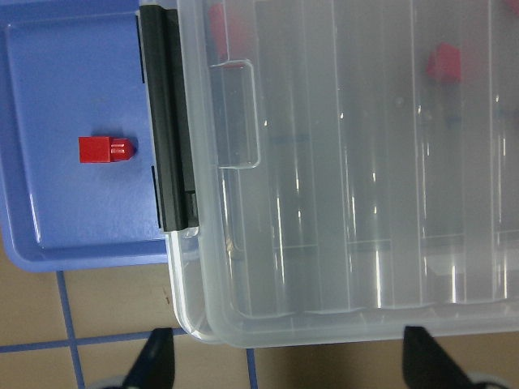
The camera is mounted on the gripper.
From the fingertips, the nearer of the red block located at x=96, y=149 and the black latch located at x=159, y=32 is the black latch.
